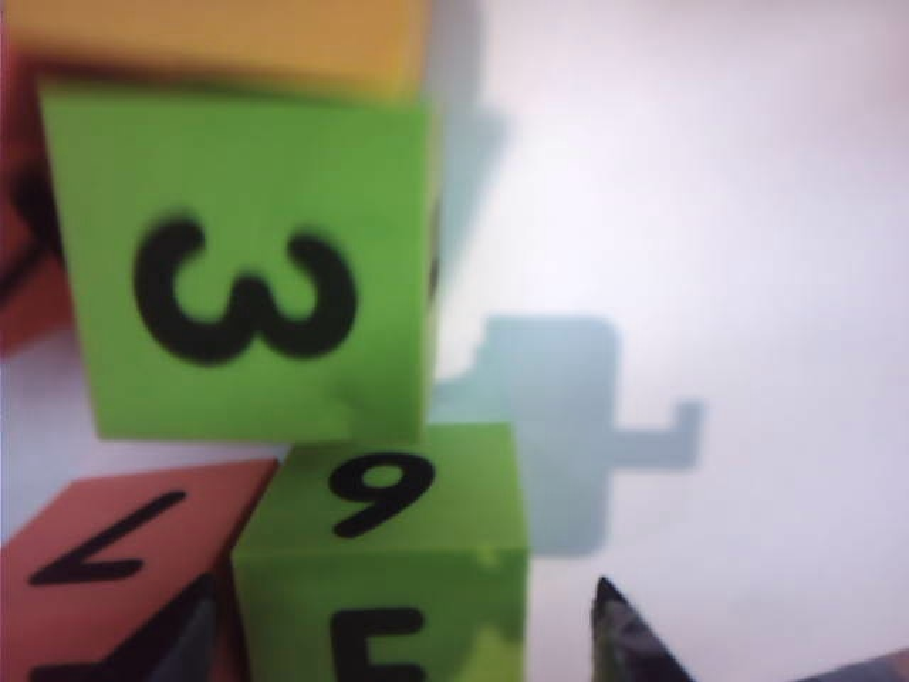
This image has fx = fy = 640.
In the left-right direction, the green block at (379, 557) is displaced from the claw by 6 millimetres to the left.
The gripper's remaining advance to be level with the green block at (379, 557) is 15 millimetres.
